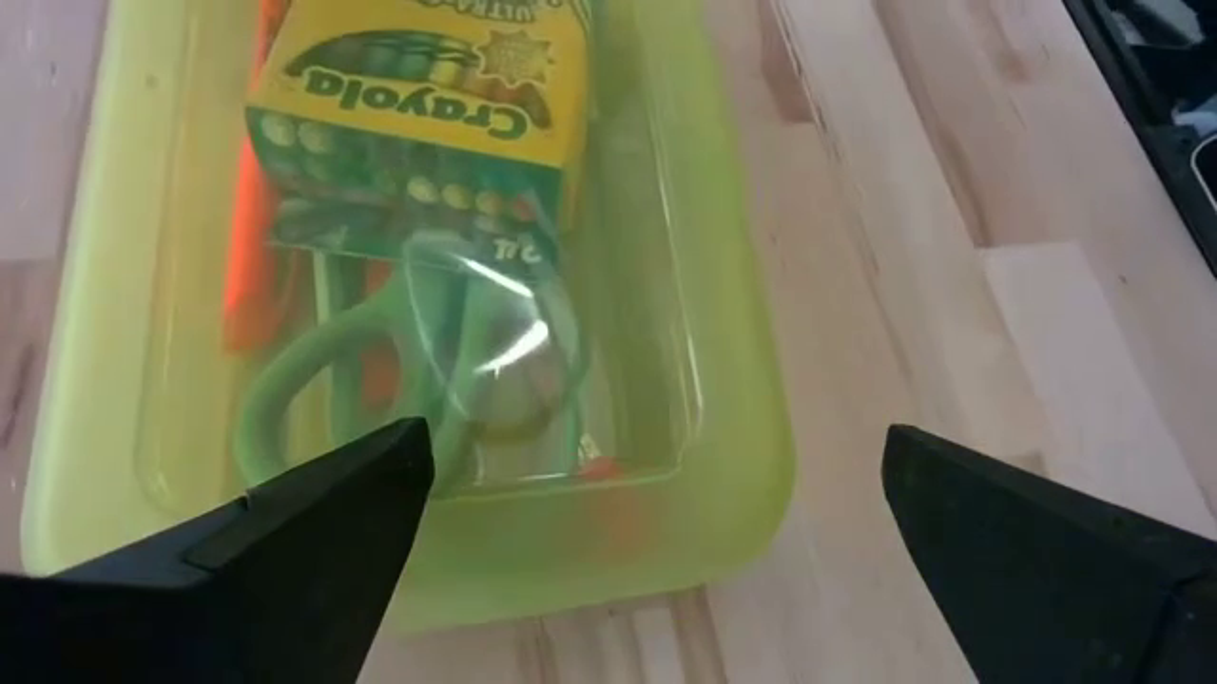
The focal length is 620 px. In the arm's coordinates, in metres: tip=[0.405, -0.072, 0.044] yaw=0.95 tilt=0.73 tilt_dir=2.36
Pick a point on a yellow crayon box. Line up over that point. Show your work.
Yellow crayon box: pixel (421, 95)
Where the gripper would land: (624, 493)
Error right in the picture ≈ -0.053 m
Error up in the picture ≈ 0.083 m
Picture right, in the arm's axes = (cos(yaw), sin(yaw)) = (cos(0.95), sin(0.95)) = (0.582, 0.813)
Picture up, in the arm's axes = (-sin(yaw), cos(yaw)) = (-0.813, 0.582)
Move = error right × picture right + error up × picture up = -0.053 × (0.582, 0.813) + 0.083 × (-0.813, 0.582) = (-0.098, 0.005) m
Target = tip + move = (0.405, -0.072) + (-0.098, 0.005) = (0.307, -0.067) m
Length of the move = √((-0.098)² + 0.005²) = 0.098 m
Lined up before moving (within 0.02 m)? 0.098 ≥ 0.02, so no
